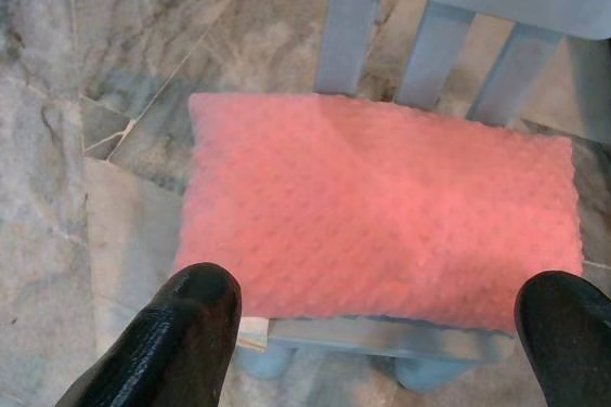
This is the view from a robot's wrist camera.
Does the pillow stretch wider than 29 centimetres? No
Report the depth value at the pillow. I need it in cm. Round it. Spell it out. Thirty-nine centimetres
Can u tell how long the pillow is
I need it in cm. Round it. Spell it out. Thirty-seven centimetres
